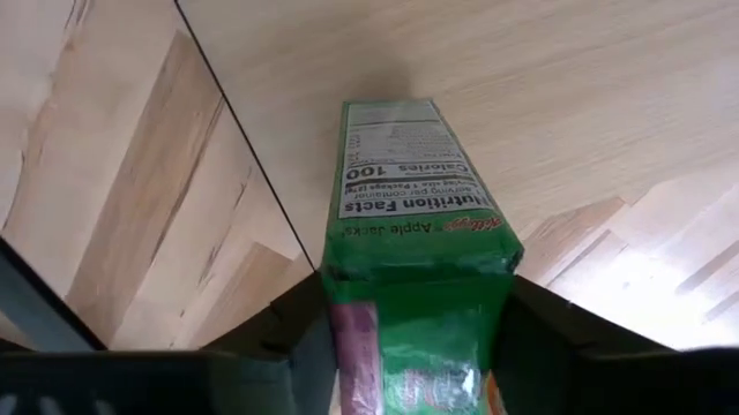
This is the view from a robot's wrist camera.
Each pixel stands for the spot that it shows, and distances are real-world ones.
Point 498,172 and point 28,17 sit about 27 centimeters from each other.
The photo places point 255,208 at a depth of 26 centimeters.
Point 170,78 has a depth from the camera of 22 centimeters.
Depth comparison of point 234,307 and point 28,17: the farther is point 234,307.
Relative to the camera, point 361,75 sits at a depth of 18 centimeters.
